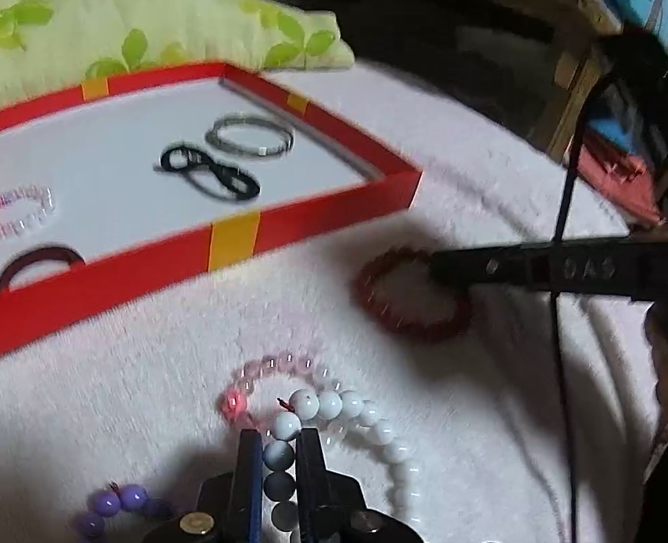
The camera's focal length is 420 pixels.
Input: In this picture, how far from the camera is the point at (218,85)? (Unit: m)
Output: 0.403
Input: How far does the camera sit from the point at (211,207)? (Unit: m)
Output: 0.235
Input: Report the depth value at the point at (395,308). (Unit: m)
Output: 0.210
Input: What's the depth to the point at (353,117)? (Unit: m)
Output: 0.416
